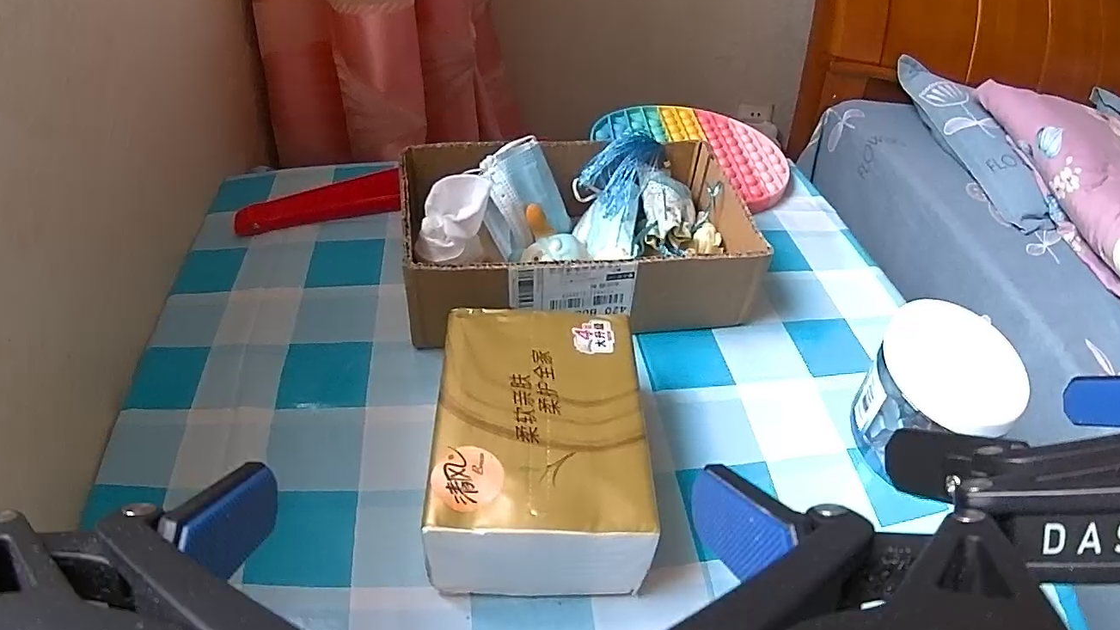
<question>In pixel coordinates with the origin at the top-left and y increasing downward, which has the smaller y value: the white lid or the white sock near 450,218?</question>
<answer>the white sock</answer>
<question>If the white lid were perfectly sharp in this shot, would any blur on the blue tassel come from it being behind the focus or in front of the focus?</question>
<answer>behind the focus</answer>
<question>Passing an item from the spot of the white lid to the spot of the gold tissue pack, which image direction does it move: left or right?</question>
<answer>left</answer>
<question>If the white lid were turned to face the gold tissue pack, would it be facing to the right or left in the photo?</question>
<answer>left</answer>
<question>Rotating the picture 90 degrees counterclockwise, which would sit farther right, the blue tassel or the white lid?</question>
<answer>the white lid</answer>
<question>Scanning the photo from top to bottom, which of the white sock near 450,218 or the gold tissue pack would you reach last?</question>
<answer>the gold tissue pack</answer>
